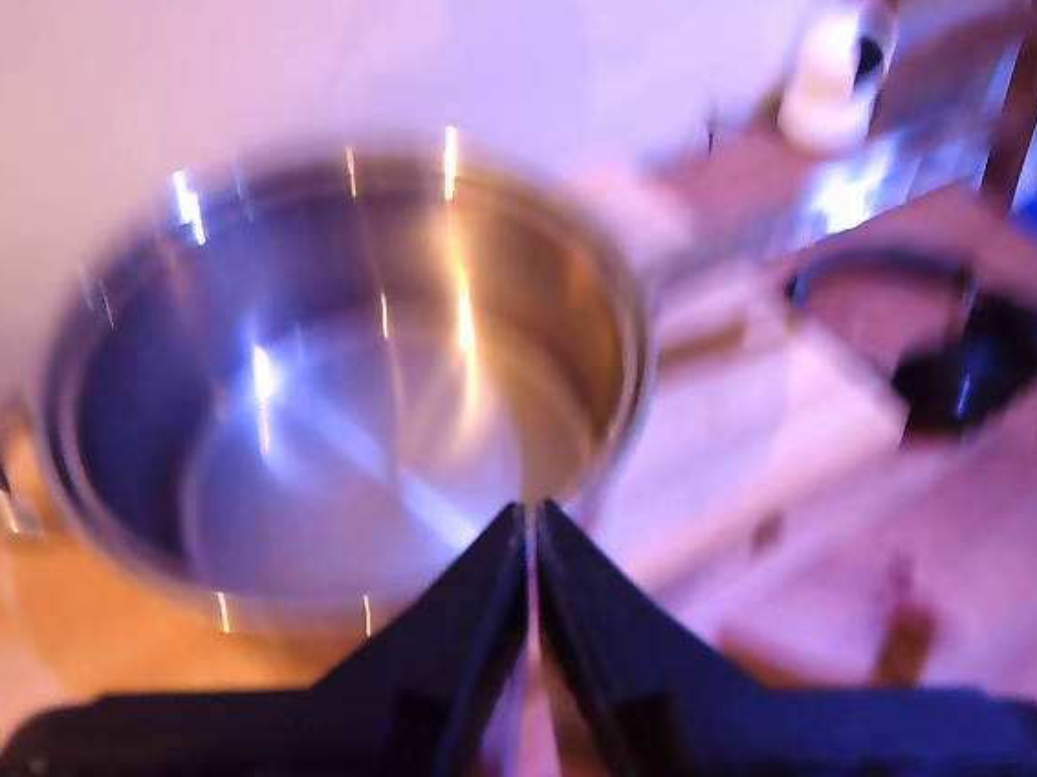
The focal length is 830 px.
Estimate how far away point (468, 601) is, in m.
0.10
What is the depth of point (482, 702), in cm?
9.0
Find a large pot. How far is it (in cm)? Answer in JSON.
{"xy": [352, 350], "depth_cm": 45.3}
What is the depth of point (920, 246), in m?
0.69
